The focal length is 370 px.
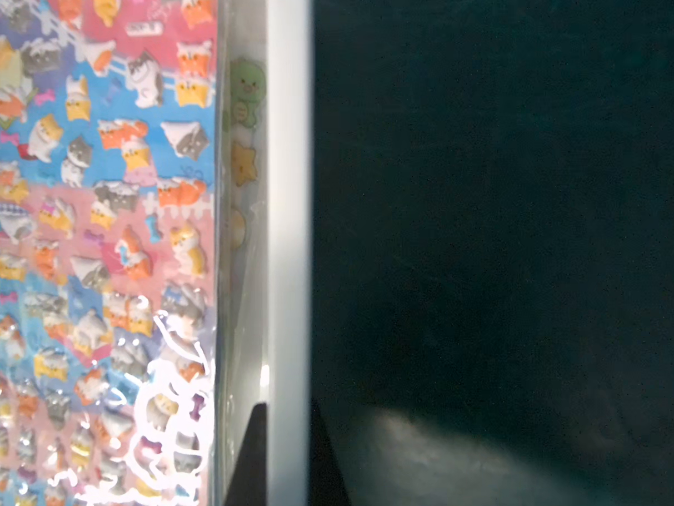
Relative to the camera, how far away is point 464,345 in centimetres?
11.3

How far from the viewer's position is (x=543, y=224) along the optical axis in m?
0.104

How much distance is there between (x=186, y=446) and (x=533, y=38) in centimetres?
13.6

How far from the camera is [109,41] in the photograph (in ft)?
0.275

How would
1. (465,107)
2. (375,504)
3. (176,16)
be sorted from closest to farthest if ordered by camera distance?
1. (176,16)
2. (465,107)
3. (375,504)

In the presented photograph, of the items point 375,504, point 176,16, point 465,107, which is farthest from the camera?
point 375,504

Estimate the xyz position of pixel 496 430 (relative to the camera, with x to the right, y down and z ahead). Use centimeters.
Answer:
(4.1, 4.4, 11.5)

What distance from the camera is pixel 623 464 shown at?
10.9cm

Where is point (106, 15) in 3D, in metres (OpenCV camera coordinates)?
(-0.059, -0.057, 0.082)

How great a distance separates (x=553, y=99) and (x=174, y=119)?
9.3 cm

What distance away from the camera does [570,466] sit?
11.2 cm

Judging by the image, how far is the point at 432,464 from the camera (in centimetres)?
12.1

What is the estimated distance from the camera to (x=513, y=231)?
0.347 feet

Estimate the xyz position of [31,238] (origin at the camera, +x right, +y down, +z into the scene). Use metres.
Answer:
(-0.091, -0.004, 0.096)

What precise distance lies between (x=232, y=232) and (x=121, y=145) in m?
0.037

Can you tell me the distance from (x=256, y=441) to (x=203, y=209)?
0.053m

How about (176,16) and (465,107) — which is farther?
(465,107)

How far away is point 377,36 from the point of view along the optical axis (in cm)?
10.5

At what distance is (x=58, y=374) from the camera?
0.105 m

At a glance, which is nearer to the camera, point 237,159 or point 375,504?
point 237,159

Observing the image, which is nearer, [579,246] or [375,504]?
[579,246]

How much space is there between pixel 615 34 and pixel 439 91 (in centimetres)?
3.7

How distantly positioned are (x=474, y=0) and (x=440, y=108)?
25mm
